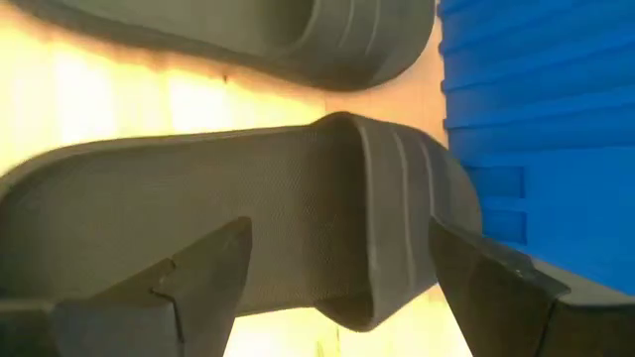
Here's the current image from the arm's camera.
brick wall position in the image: Brick wall not found.
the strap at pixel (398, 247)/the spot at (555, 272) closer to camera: The spot at (555, 272).
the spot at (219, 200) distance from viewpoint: 0.157 meters.
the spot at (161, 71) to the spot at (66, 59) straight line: 0.039 meters.
